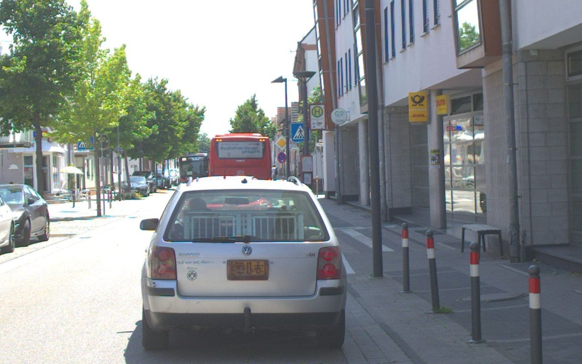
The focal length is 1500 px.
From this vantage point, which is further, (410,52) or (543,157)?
(410,52)

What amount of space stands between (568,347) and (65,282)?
10.5 m

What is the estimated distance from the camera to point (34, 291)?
1960 centimetres

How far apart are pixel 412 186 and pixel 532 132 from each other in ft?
64.7

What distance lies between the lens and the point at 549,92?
70.6 feet

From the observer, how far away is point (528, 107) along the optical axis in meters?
21.8

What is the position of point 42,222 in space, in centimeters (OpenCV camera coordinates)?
(-572, 92, 3427)

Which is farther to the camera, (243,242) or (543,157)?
(543,157)

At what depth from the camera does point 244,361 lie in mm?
11887

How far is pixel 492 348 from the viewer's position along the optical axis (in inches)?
488

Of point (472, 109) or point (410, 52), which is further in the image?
point (410, 52)

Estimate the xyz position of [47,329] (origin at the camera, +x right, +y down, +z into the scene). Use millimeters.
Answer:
(-2395, 1446, 14677)

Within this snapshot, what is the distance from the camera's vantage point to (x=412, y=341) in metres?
13.1

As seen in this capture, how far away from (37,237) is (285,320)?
23221 mm

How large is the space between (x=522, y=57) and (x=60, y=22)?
20918 mm

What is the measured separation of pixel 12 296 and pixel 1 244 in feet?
31.6

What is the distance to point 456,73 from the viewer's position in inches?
1166

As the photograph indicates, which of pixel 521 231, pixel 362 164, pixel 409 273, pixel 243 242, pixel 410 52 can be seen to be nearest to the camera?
pixel 243 242

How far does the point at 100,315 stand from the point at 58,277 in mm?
6333

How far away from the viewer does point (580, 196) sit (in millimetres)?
21501

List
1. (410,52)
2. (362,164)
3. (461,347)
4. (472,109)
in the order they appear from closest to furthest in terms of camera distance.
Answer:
(461,347) → (472,109) → (410,52) → (362,164)

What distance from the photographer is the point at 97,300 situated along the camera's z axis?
58.5 ft

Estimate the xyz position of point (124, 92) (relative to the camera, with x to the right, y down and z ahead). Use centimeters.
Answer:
(-651, -346, 5837)
